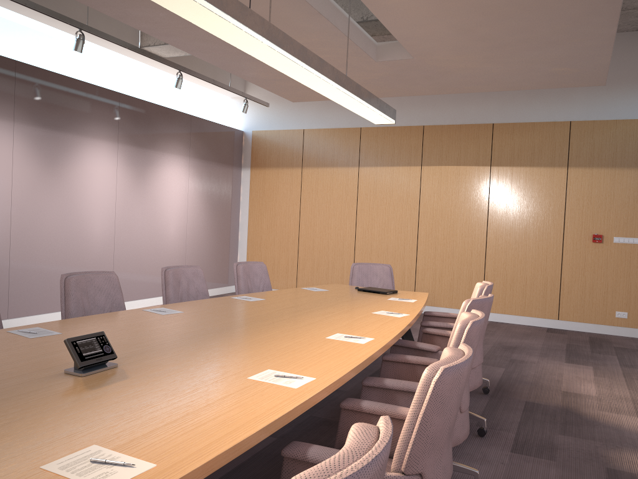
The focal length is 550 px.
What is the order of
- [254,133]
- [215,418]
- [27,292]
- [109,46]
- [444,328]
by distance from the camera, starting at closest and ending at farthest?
[215,418] → [444,328] → [27,292] → [109,46] → [254,133]

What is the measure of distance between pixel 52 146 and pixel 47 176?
0.38 m

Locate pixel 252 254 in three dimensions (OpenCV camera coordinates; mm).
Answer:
(-1241, 286, 10336)

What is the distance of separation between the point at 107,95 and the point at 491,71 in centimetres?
491

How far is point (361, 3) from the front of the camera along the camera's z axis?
6.46 metres

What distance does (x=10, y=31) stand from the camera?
645cm

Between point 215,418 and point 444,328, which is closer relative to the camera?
point 215,418

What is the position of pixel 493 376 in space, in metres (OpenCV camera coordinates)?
(1.68, 1.31, 5.30)

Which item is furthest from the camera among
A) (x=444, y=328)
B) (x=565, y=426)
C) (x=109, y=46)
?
(x=109, y=46)

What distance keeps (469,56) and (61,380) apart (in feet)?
15.6

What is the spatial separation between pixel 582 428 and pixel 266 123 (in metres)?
7.68

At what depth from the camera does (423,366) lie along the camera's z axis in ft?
10.7

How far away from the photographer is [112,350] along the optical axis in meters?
2.32

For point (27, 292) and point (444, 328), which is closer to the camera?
point (444, 328)

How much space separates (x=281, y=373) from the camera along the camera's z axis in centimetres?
232

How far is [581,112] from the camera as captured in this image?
7987 mm

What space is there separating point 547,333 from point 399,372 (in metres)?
5.17

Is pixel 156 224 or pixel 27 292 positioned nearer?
pixel 27 292

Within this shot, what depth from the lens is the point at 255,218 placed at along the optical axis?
406 inches

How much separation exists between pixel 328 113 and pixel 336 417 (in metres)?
6.68

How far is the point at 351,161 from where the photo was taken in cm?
948

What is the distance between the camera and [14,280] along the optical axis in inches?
248

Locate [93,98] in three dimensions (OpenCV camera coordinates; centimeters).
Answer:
(-294, -183, 718)
